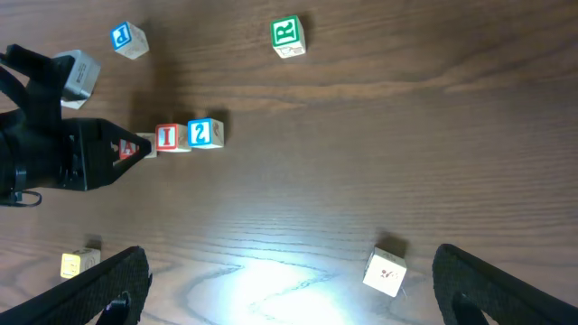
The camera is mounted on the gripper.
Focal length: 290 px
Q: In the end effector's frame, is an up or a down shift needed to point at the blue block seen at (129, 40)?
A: up
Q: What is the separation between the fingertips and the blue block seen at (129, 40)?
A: 374 mm
